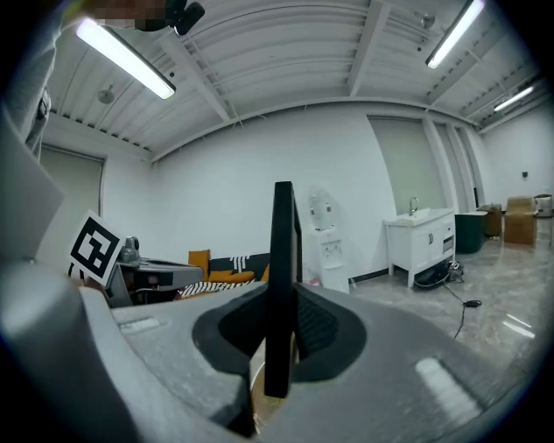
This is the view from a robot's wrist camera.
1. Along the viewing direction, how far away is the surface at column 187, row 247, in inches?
Looks like 83.5 inches.
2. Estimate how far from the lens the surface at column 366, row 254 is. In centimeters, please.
It's about 168.6 centimeters away.
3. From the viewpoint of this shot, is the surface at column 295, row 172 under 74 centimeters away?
No.
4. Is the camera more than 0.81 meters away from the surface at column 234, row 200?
Yes.
